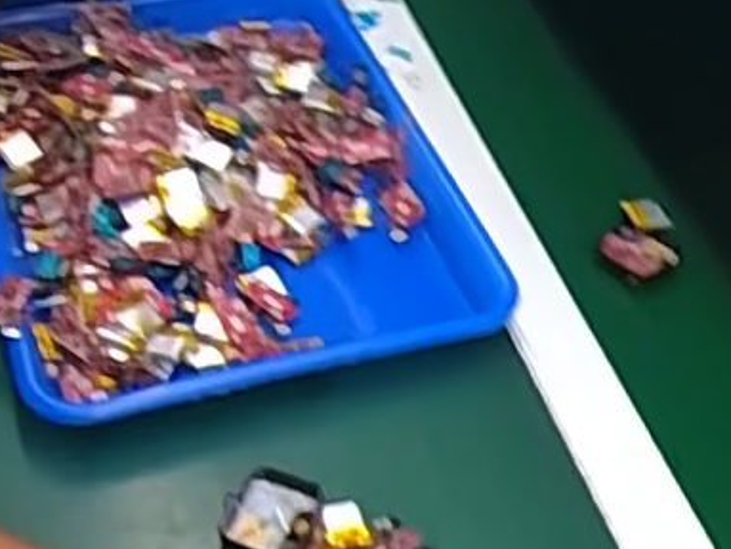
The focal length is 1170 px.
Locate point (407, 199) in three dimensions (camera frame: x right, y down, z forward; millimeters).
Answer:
(23, -41, 645)

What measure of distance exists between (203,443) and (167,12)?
329 mm

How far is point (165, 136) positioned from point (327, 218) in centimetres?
9.8

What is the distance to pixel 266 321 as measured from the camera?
0.579 meters

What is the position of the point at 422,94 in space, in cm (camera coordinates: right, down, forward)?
(3.6, -11.4, 74.8)

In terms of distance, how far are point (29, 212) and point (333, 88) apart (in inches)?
7.86

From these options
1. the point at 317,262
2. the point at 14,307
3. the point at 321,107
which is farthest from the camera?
the point at 321,107

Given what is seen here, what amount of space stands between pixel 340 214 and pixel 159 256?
10.1cm

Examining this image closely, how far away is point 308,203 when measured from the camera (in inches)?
25.02

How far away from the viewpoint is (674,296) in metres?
0.616

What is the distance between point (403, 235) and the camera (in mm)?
632

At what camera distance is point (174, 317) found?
57.2cm

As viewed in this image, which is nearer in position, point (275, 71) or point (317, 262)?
point (317, 262)

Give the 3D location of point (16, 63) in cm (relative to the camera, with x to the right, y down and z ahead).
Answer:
(-19.8, -12.0, 66.0)

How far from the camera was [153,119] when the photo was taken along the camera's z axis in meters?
0.625

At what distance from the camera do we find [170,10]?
0.750 metres

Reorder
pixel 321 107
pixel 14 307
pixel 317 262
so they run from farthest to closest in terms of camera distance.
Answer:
1. pixel 321 107
2. pixel 317 262
3. pixel 14 307

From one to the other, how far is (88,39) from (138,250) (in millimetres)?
154

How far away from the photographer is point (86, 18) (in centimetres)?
69.4

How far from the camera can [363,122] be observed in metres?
0.676

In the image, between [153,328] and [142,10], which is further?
[142,10]

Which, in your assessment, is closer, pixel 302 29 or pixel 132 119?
pixel 132 119

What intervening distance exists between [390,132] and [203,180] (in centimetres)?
11.3
